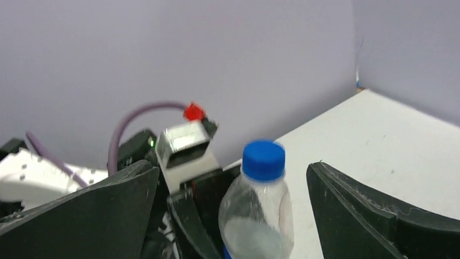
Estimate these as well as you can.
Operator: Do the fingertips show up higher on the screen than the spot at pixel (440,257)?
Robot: yes
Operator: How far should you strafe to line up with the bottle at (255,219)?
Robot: right: 16mm
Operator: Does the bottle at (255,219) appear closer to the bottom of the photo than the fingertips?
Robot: yes
